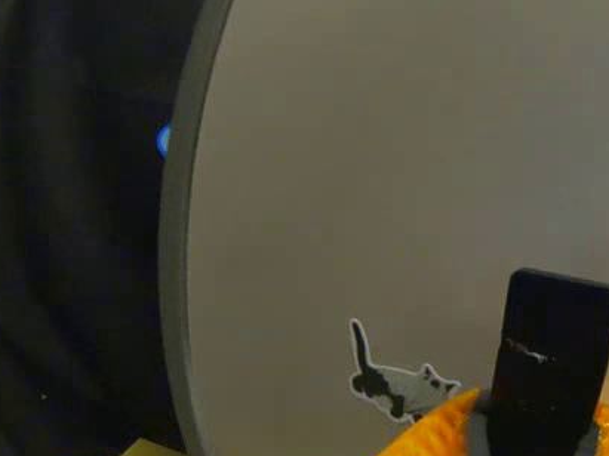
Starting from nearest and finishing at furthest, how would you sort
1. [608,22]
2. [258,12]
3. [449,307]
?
1. [608,22]
2. [449,307]
3. [258,12]

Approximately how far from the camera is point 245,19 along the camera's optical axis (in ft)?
0.734

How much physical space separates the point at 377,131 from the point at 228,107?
87 mm

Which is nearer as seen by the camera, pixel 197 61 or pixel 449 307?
pixel 449 307

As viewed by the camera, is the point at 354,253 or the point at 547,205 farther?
the point at 354,253

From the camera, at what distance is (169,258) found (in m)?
0.263

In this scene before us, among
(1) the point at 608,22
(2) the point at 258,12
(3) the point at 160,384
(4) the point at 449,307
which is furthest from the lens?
(3) the point at 160,384

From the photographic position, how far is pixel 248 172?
8.77 inches

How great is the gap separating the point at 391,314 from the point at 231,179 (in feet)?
0.343

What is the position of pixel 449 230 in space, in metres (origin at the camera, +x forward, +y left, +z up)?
(0.164, -0.052, -0.001)

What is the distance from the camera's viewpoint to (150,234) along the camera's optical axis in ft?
2.316

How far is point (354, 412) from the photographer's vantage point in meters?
0.202

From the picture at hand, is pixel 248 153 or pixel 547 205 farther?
pixel 248 153

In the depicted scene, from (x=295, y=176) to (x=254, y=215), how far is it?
0.032 metres

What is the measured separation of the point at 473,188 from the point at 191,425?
0.788 ft

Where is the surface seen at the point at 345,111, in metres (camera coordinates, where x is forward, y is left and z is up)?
(0.189, -0.015, 0.053)

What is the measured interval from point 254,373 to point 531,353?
155 millimetres

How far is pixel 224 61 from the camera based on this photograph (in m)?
0.232

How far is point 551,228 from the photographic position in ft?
0.466

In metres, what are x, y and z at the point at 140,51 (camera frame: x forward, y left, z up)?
(0.664, 0.281, 0.281)

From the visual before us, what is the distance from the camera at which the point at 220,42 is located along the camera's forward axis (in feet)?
0.770

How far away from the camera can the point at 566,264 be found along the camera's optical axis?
0.457 feet
